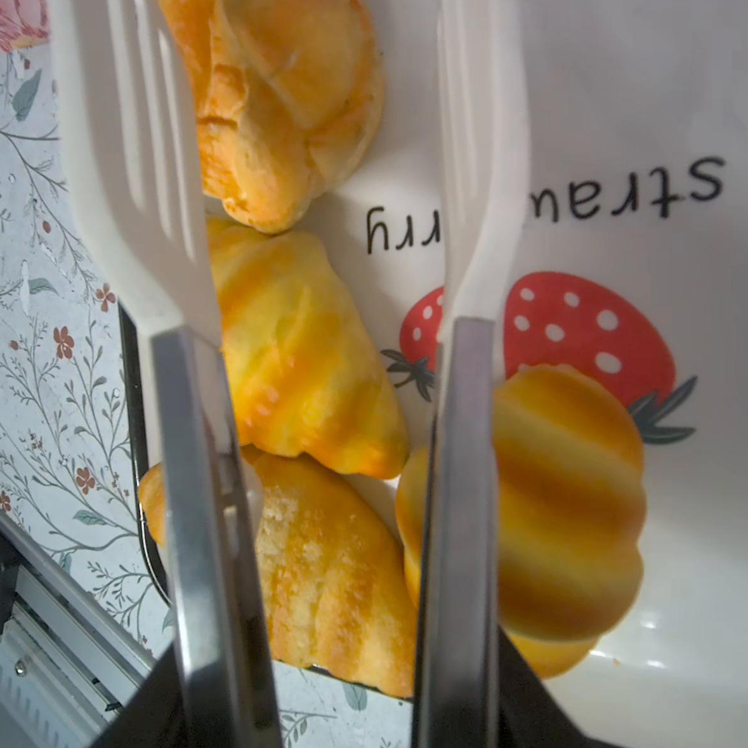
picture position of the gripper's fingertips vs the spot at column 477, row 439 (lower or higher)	Lower
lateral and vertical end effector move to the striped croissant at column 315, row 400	Left by 0.007 metres / up by 0.015 metres
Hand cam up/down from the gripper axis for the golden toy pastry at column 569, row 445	Up
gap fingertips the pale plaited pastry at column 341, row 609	0.052 metres
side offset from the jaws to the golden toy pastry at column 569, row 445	Right by 0.060 metres
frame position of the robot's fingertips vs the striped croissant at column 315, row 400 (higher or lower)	Lower
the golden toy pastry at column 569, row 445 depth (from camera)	0.111 metres
